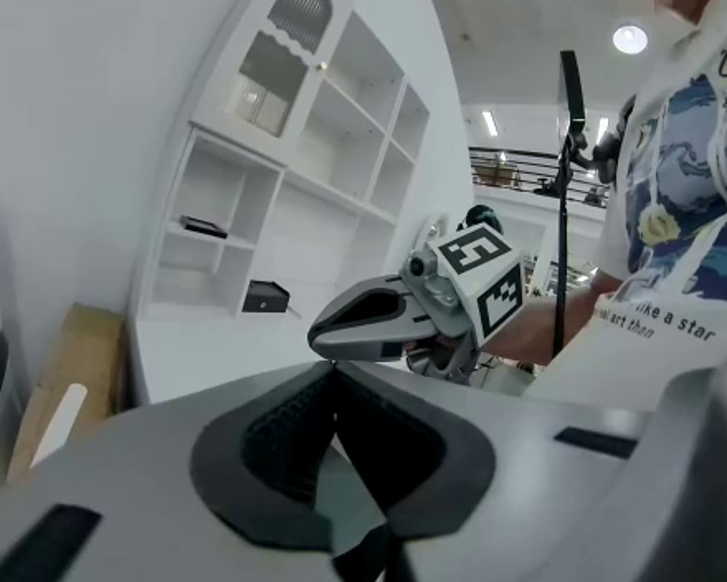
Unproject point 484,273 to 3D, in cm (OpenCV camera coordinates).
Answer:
(9.6, -1.1, 19.0)

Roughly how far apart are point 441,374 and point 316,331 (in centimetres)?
12.1

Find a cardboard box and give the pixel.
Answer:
(57, 369)

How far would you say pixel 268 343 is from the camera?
0.713 m

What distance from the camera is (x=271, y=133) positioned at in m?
0.537

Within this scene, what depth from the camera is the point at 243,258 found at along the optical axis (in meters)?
0.715

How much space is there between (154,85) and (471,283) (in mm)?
911

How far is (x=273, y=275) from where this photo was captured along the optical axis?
103.4 centimetres

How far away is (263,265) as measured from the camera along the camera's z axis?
976 mm

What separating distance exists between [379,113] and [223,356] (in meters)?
1.031

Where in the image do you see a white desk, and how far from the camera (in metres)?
[197, 356], 0.506 metres

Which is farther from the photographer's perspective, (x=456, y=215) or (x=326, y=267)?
(x=456, y=215)

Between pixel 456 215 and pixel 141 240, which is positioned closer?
pixel 141 240

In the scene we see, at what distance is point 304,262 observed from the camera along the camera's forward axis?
1.134 metres

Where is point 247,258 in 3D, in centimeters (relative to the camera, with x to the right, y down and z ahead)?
(-35.2, -9.0, 70.2)

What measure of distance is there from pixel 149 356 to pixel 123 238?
1.363 feet

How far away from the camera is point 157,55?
367 millimetres

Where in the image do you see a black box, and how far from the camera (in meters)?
[268, 300], 0.879 meters

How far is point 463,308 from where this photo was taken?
209 millimetres

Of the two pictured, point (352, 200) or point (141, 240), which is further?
point (352, 200)
